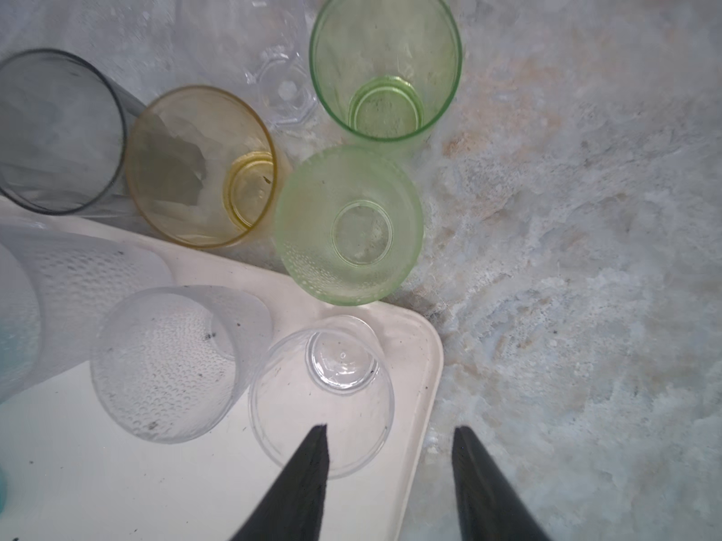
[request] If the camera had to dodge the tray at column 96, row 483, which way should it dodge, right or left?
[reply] right
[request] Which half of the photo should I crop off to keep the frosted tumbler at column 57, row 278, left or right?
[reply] right
